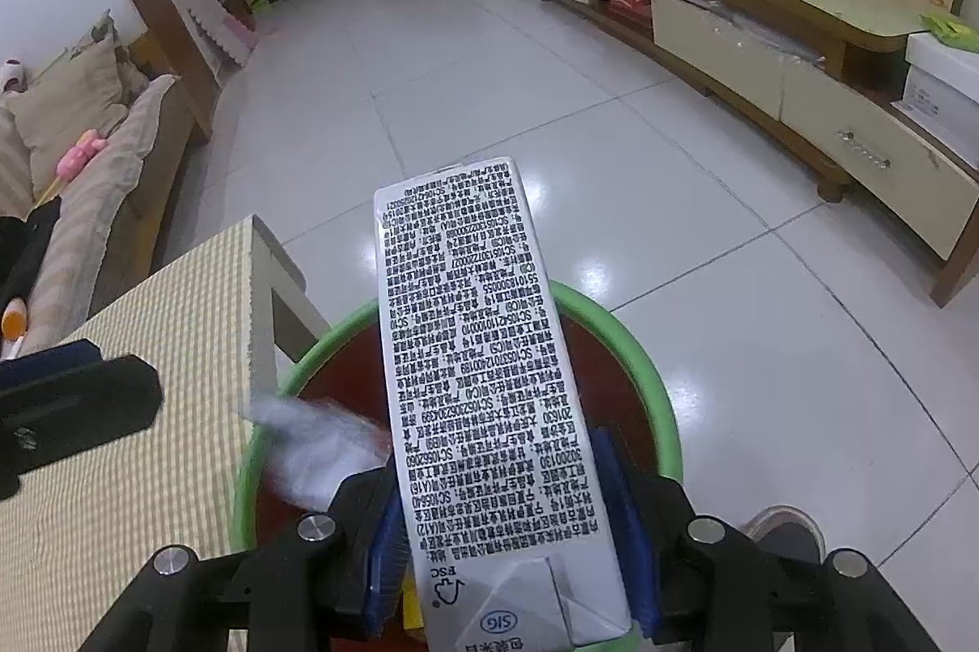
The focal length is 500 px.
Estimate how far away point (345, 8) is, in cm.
248.2
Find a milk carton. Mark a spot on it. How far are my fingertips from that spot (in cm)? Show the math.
Where the fingertips would meet: pixel (515, 450), depth ≈ 12.9 cm
Milk carton: pixel (486, 415), depth ≈ 9.4 cm
Forward = object depth - fingertip depth = 9.4 - 12.9 = -3.5 cm
Right of the fingertips ≈ -0.6 cm
Down from the fingertips ≈ -1.7 cm
Straight-line distance = √(forward² + right² + down²) = √((-3.5)² + (-0.6)² + (-1.7)²) = 3.9 cm
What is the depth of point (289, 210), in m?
1.26
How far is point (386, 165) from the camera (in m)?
1.26
